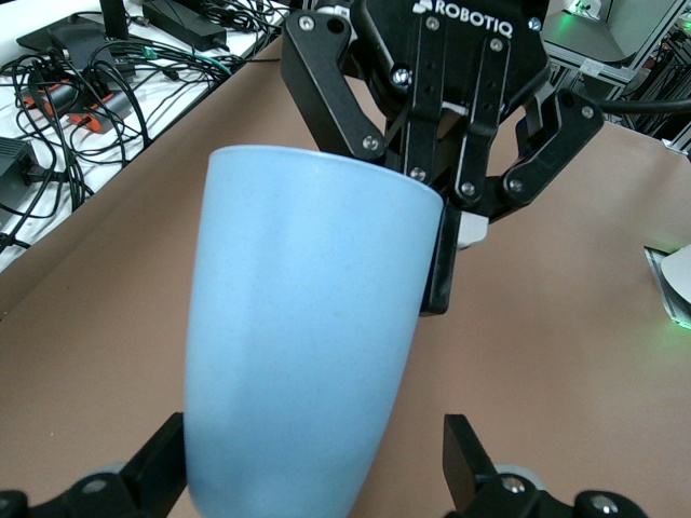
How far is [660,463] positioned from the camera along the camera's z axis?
0.531 m

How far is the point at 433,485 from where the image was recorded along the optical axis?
44.4 cm

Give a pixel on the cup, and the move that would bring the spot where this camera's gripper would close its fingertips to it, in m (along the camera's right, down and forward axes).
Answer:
[301,334], offset (-0.001, -0.045, -0.059)

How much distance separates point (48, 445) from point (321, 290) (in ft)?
1.380

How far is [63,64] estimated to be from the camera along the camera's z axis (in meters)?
0.703

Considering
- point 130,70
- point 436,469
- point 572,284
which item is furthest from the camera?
point 130,70

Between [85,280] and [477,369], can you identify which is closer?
[85,280]

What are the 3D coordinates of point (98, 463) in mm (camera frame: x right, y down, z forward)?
(-231, 185, 383)

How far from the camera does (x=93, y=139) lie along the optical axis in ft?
2.182

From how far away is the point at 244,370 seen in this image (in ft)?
0.353

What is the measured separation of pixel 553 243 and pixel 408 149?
2.445ft

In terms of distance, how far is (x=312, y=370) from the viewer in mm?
107

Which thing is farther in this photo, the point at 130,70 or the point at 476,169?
the point at 130,70

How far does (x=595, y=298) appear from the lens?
2.347 feet

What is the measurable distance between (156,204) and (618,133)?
4.277 ft

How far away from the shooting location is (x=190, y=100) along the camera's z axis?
2.629 ft

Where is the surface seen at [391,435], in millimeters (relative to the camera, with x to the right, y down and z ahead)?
(48, 193, 468)

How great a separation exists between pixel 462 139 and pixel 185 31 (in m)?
1.010
